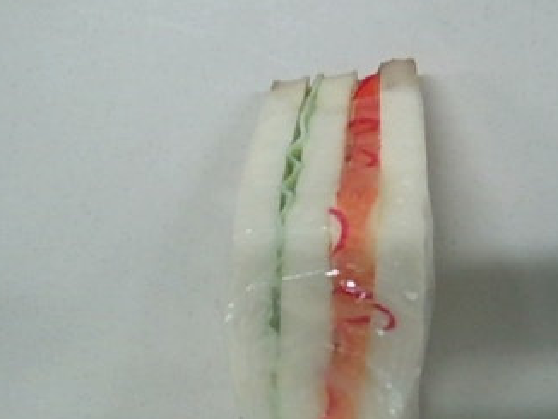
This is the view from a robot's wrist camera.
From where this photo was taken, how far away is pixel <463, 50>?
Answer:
About 20.9 cm from the camera.
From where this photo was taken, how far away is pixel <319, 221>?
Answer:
About 15.8 cm from the camera.
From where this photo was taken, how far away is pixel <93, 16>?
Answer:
About 23.3 cm from the camera.
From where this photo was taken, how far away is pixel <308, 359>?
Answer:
About 13.9 cm from the camera.
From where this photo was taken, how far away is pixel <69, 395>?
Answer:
About 24.6 cm from the camera.
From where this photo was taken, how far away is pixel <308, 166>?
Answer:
About 17.2 cm from the camera.
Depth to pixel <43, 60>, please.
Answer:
23.7 cm or so.
